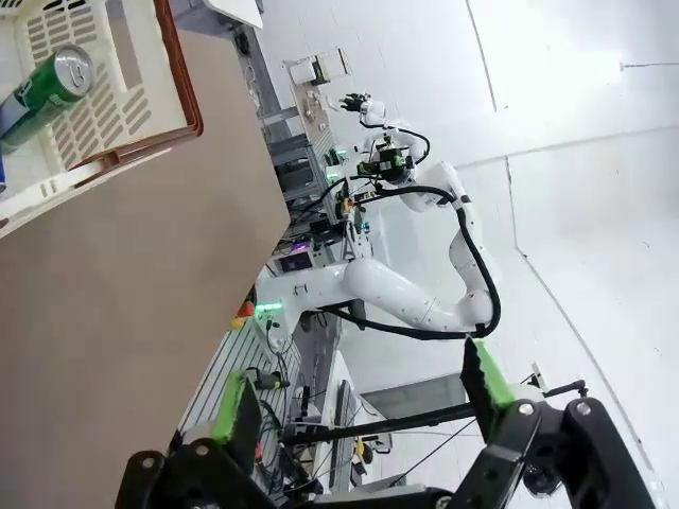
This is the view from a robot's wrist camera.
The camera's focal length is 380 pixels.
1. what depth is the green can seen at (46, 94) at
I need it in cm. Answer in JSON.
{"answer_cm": 21}
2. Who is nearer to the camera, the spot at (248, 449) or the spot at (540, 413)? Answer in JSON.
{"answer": "spot at (540, 413)"}
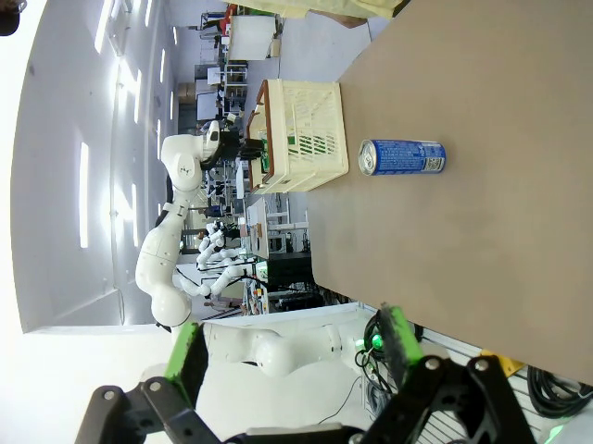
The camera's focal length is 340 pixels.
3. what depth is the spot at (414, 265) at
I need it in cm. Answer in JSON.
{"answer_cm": 59}
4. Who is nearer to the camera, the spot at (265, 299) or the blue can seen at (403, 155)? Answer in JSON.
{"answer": "blue can seen at (403, 155)"}
